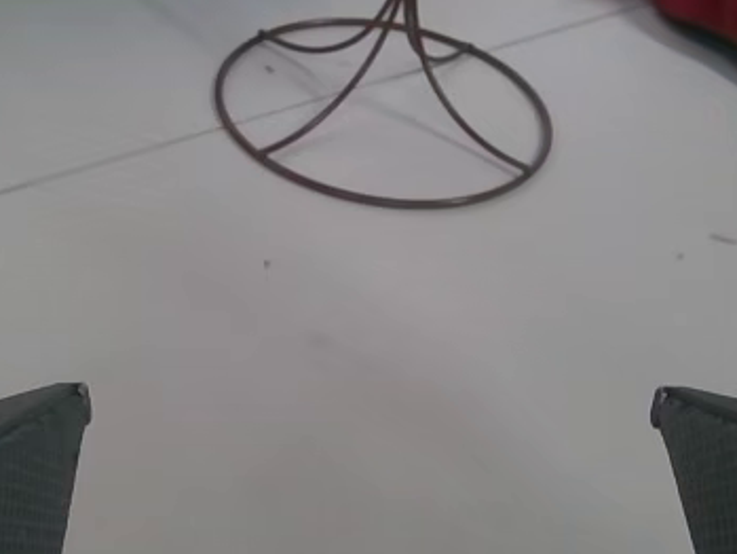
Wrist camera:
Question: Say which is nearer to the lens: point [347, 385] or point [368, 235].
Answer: point [347, 385]

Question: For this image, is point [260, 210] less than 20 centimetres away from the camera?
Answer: no

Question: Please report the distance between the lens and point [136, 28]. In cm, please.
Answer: 41.9

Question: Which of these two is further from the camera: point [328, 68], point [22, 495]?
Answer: point [328, 68]

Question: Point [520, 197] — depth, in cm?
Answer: 35.7

